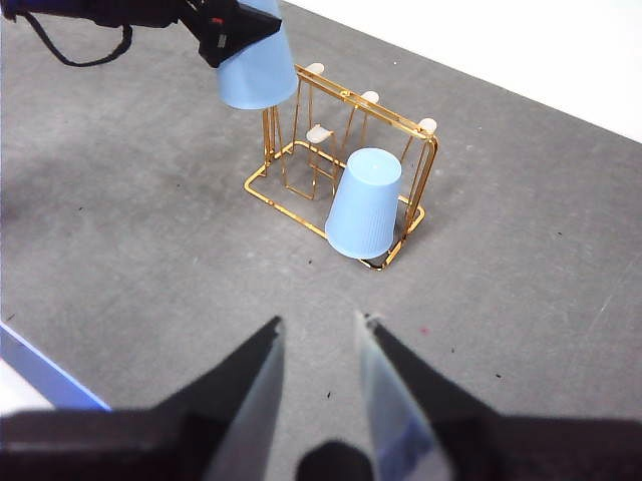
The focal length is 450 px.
**how far is the rack near (351, 100) away from the gripper tips
(in meters)**
~0.385 metres

